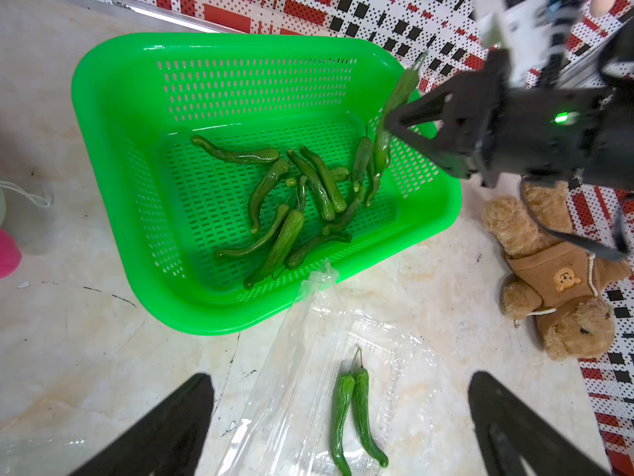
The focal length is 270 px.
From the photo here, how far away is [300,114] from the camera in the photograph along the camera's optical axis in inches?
15.91

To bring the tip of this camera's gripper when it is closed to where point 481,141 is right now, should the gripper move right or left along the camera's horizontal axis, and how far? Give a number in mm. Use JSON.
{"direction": "right", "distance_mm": 102}

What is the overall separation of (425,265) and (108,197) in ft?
1.283

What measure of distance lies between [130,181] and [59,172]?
4.70 inches

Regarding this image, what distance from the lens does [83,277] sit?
10.81 inches

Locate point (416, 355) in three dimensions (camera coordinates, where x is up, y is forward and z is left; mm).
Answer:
(-154, 364, -141)

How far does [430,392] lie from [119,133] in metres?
0.449

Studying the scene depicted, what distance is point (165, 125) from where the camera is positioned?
323 mm

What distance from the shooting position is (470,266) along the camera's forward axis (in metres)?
0.444

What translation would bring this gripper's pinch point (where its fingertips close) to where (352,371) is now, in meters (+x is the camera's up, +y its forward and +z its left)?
(-0.105, 0.236, -0.037)

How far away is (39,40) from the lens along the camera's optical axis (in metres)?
0.324

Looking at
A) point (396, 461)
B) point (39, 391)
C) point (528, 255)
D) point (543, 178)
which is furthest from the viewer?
point (528, 255)

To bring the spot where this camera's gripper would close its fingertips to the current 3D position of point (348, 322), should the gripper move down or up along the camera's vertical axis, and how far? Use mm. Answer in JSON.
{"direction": "down", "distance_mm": 54}

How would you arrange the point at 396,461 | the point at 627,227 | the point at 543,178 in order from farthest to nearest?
1. the point at 627,227
2. the point at 396,461
3. the point at 543,178

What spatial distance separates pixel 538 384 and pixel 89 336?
61.8cm

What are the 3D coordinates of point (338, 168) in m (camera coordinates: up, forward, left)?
(0.095, 0.386, -0.034)

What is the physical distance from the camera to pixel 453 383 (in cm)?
37.1

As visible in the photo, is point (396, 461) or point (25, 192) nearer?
point (25, 192)

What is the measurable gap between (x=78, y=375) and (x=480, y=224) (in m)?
0.581

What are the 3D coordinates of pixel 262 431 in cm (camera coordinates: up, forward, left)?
(-18.8, 28.5, 5.5)

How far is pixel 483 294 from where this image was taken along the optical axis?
0.436m

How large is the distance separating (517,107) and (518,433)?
18.9 centimetres

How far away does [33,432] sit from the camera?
0.778 feet

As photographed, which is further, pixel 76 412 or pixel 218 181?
pixel 218 181

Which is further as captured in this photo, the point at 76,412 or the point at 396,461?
the point at 396,461

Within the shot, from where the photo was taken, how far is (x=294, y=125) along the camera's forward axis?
0.400 m

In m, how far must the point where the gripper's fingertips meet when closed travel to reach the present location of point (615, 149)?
0.196
